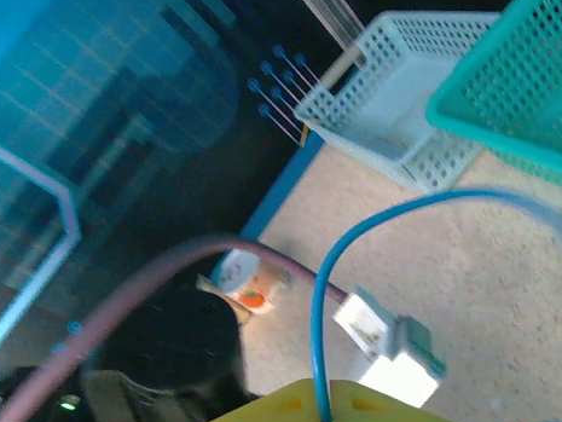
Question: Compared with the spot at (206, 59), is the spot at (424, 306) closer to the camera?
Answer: Yep

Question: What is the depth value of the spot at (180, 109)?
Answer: 0.737 m

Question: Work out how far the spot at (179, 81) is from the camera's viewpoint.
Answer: 0.729 m

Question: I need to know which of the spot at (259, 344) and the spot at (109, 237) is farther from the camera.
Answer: The spot at (109, 237)

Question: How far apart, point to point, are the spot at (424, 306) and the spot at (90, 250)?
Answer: 0.491 m

